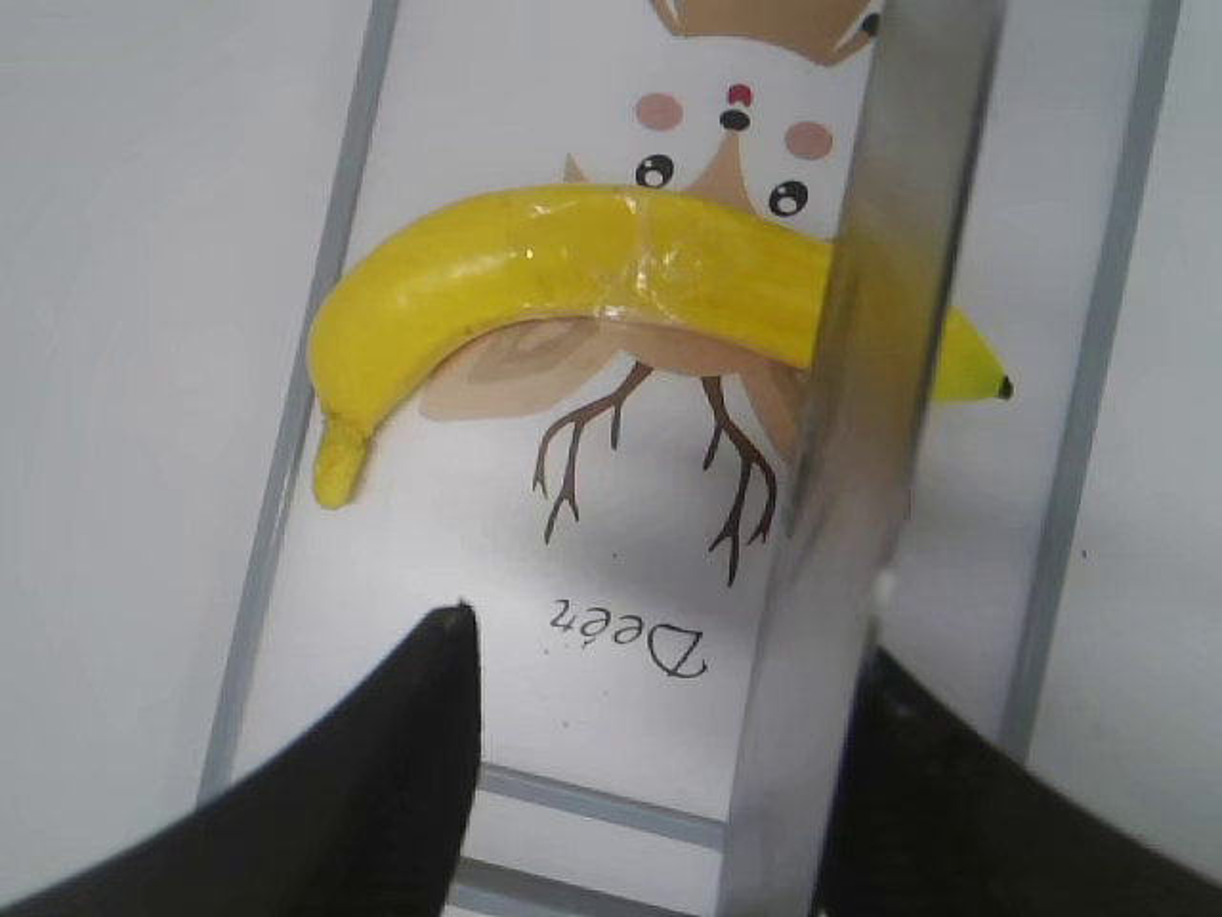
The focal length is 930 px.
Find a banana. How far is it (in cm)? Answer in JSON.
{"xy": [489, 262], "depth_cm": 23.5}
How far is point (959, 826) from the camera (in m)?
0.073
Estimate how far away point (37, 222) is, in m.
0.282
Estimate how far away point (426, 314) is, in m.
0.239
